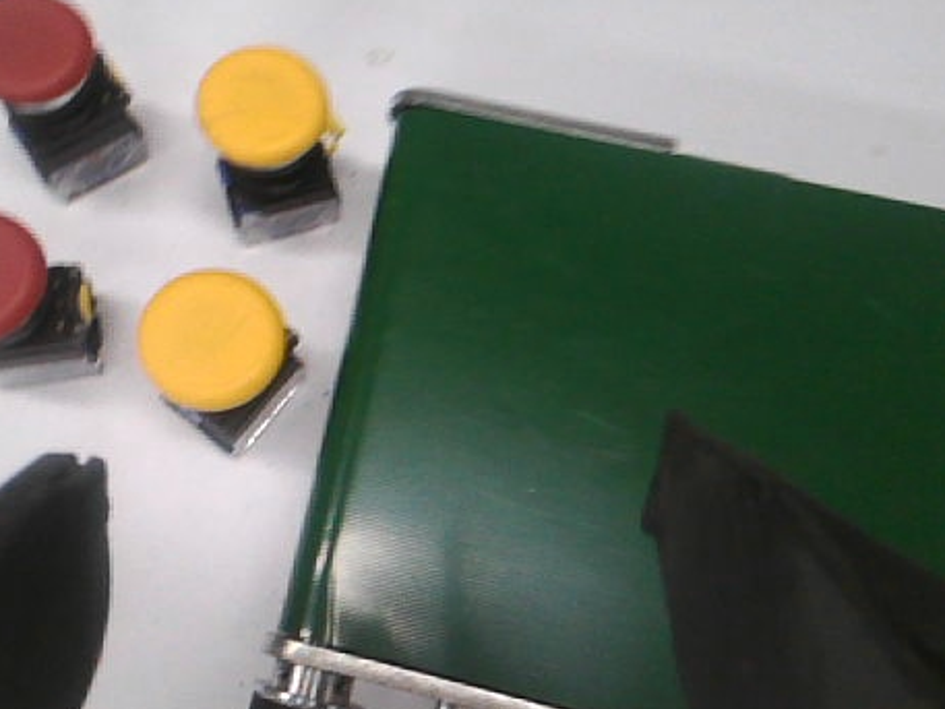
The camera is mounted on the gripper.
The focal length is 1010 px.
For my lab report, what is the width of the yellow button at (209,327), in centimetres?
3.8 cm.
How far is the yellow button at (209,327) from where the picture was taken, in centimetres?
26.5 cm.
